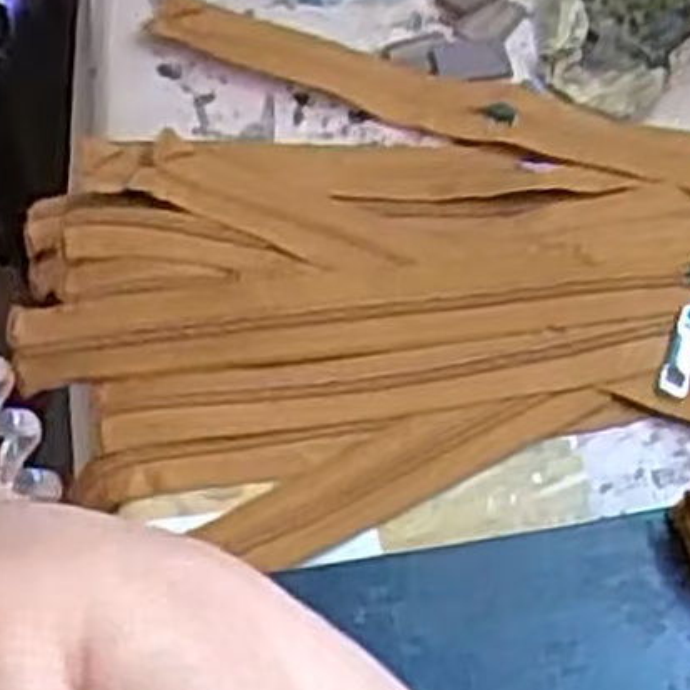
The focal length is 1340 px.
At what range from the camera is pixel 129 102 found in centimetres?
53.9

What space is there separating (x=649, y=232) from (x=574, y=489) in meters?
0.104

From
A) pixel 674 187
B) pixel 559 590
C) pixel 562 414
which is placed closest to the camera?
pixel 559 590

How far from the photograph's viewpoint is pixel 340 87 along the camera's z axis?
53.7cm

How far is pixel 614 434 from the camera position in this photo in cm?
44.8

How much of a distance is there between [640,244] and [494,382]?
2.99 inches

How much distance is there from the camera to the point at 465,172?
20.03 inches

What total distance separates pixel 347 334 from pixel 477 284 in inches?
1.95

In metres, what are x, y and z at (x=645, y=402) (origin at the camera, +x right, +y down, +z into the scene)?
(0.102, 0.020, 0.449)

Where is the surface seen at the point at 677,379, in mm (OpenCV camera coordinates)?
(113, 12, 447)

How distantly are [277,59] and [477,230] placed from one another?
117 mm

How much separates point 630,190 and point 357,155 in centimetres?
10.5

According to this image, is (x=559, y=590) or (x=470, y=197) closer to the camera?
(x=559, y=590)

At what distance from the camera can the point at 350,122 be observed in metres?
0.529

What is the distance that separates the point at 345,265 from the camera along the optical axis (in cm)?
47.4

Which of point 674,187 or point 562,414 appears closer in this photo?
point 562,414

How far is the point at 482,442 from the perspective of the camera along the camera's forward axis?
0.445 metres

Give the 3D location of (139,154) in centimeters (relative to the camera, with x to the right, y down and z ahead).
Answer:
(-7.6, -7.0, 50.5)

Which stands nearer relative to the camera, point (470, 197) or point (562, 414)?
point (562, 414)

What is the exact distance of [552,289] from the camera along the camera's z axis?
1.522 ft

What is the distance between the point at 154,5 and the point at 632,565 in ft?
1.008

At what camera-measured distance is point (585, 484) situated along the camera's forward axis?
0.439m

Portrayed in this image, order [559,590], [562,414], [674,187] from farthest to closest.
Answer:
[674,187] > [562,414] > [559,590]
